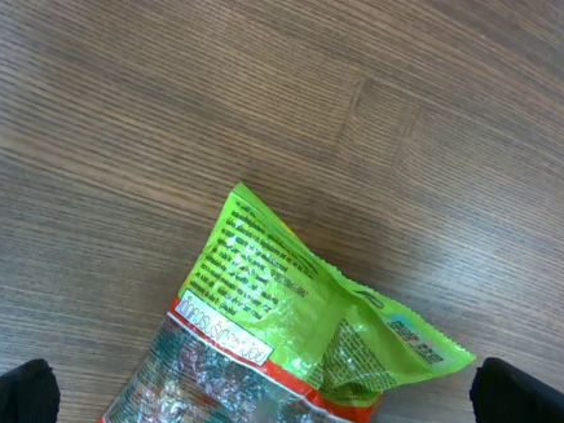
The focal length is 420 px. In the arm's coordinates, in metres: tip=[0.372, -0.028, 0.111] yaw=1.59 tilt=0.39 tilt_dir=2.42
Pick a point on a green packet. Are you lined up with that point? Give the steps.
Green packet: at (285, 344)
Spot straight below the gripper: (204, 265)
Gap right in the picture ~ 0.032 m
Gap up in the picture ~ -0.033 m
Picture right, in the arm's axes = (cos(yaw), sin(yaw)) = (cos(1.59), sin(1.59)) = (-0.019, 1.000)
Picture up, in the arm's axes = (-sin(yaw), cos(yaw)) = (-1.000, -0.019)
Move = gap right * picture right + gap up * picture up = 0.032 * (-0.019, 1.000) + (-0.033) * (-1.000, -0.019) = (0.032, 0.033) m
Goal = tip + move = (0.372, -0.028) + (0.032, 0.033) = (0.404, 0.005) m
Distance to move = sqrt(0.032**2 + 0.033**2) = 0.046 m
Lined up (within 0.02 m)? 0.046 >= 0.02, so no
